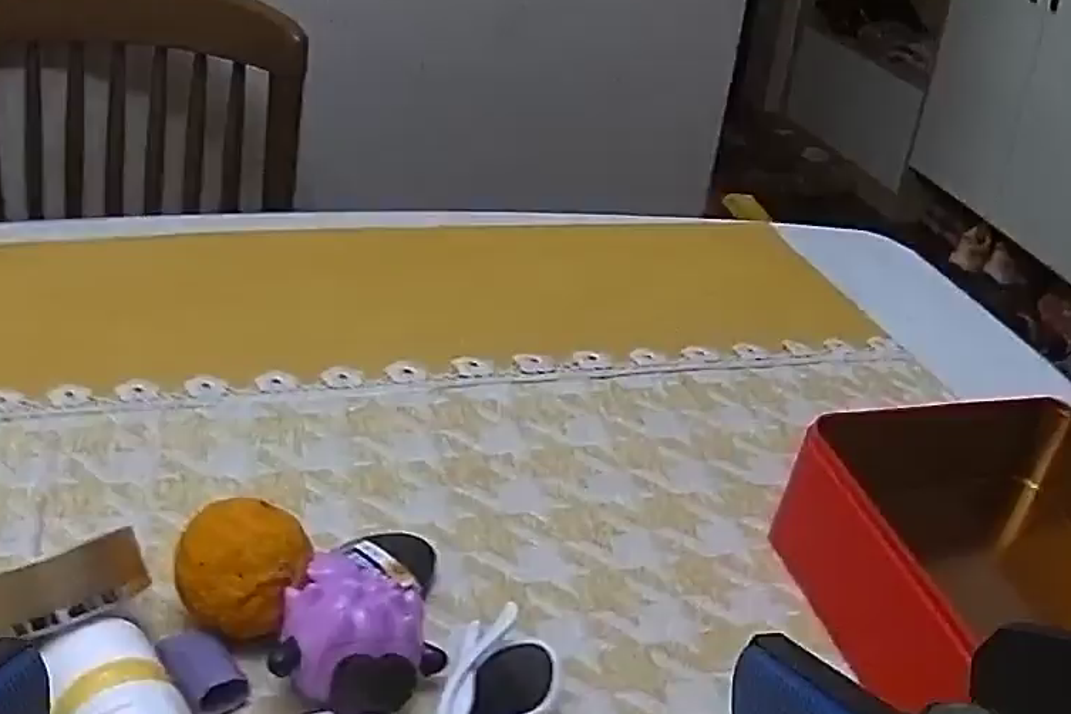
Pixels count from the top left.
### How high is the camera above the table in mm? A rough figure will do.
314 millimetres

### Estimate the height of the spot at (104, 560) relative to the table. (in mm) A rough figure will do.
58 millimetres

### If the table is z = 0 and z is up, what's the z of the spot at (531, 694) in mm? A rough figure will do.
24 millimetres

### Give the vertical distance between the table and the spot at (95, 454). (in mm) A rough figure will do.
0 millimetres

